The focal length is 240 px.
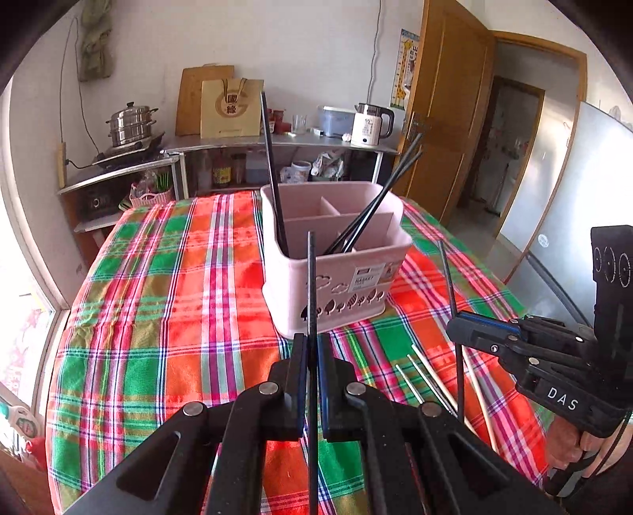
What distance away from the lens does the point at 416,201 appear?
149.8 centimetres

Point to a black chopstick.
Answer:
[311, 285]

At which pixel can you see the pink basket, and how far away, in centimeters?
[336,277], 23.2 centimeters

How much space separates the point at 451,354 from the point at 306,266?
0.22 m

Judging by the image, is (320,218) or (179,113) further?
(179,113)

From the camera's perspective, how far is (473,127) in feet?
4.03

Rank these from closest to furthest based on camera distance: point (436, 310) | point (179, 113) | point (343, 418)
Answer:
point (343, 418) < point (436, 310) < point (179, 113)

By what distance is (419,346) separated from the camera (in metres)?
0.28

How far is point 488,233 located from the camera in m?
2.38

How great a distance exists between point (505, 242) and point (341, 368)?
310.8cm

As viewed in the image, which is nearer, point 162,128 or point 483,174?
point 162,128

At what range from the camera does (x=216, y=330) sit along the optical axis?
0.26 metres

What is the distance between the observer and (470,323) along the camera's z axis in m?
0.13

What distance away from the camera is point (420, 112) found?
40.63 inches

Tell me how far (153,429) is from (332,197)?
0.32 metres

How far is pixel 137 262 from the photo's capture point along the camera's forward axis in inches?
12.69

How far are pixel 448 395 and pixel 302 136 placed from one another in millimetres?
1308

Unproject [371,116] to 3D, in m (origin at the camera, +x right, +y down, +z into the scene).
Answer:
(0.288, -0.803, 0.997)

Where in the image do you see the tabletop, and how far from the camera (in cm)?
[158,317], 25.4 cm

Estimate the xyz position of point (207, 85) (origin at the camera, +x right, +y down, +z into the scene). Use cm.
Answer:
(-50.3, -91.0, 80.1)
